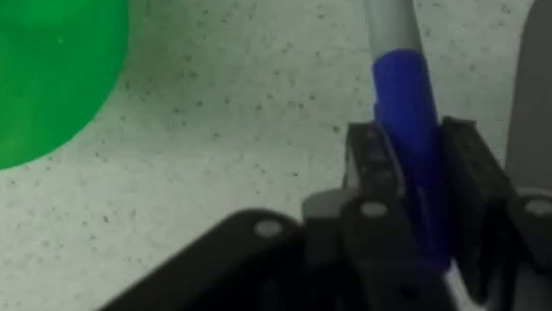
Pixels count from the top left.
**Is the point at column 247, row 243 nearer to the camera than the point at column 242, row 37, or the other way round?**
the point at column 247, row 243

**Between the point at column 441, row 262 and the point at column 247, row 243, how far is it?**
0.054 m

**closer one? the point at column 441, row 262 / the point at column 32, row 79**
the point at column 441, row 262

